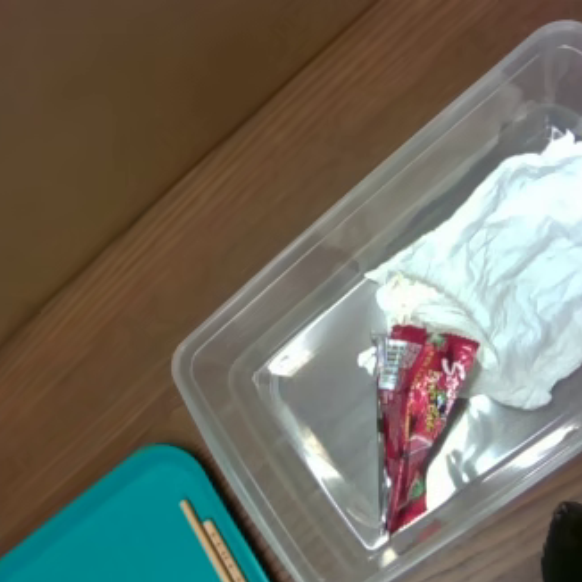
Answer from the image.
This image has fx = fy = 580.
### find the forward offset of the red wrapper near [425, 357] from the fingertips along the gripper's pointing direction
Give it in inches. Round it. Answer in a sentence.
The remaining forward travel before the fingers are even with the red wrapper near [425, 357] is 10 in.

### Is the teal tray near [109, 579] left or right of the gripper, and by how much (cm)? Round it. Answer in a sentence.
To line the gripper up with the teal tray near [109, 579], it needs to move 13 cm left.

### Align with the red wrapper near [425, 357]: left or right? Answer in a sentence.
The red wrapper near [425, 357] is positioned to the gripper's right.

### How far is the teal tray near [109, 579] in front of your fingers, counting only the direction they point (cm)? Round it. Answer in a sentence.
The teal tray near [109, 579] lies ahead of the gripper tips, along the gripper axis, by 28 cm.

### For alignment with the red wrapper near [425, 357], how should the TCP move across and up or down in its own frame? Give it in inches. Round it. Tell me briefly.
The gripper should go 4 in right and 4 in down.

